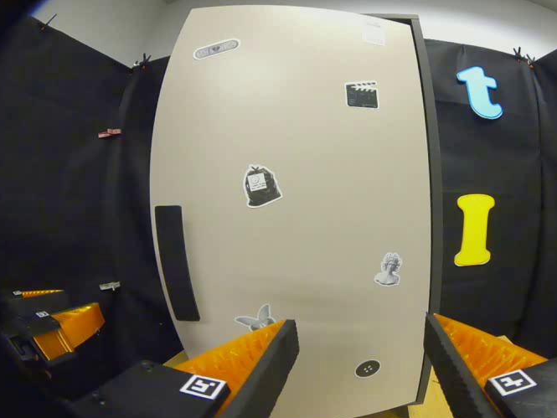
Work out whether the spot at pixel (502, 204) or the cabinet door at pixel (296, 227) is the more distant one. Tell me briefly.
The spot at pixel (502, 204), by depth.
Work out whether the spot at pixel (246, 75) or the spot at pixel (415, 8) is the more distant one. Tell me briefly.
The spot at pixel (415, 8), by depth.
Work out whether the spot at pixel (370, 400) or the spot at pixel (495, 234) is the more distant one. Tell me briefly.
The spot at pixel (495, 234), by depth.
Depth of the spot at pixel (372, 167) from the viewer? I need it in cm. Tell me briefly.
Maybe 30.7 cm.
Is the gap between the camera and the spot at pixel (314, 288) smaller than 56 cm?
Yes.
